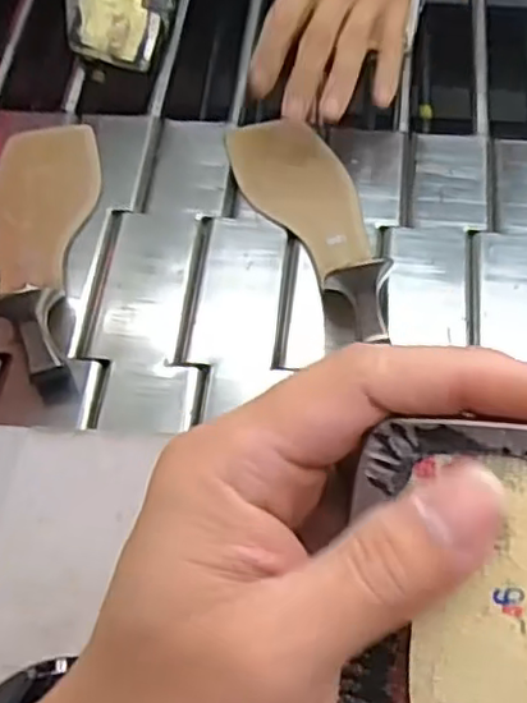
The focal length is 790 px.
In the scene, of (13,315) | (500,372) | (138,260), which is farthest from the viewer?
(138,260)

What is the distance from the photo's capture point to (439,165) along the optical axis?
60.8 cm

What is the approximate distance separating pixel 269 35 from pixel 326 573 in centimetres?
48.8

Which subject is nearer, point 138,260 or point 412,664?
point 412,664

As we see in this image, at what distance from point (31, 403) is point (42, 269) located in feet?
0.319

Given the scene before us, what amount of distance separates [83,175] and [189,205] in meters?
0.082

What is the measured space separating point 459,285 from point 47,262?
281 millimetres

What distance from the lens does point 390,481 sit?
17.7 cm

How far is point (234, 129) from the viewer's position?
648mm

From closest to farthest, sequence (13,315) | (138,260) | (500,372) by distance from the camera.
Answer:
(500,372) < (13,315) < (138,260)

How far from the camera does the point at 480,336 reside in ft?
1.713

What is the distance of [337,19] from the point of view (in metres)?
0.576

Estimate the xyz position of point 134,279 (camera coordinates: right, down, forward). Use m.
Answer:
(-0.084, -0.046, 0.564)

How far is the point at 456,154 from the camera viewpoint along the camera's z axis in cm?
61.4

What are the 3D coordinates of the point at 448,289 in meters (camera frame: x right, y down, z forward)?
(0.129, -0.042, 0.543)

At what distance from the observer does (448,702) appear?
7.02 inches

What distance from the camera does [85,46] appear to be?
2.242 ft

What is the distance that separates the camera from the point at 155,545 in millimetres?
173

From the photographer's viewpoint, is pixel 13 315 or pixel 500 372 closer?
pixel 500 372

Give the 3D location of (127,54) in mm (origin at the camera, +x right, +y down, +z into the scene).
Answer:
(-102, -228, 679)

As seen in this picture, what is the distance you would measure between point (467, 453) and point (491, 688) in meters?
0.059

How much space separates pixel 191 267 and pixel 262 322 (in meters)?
0.067
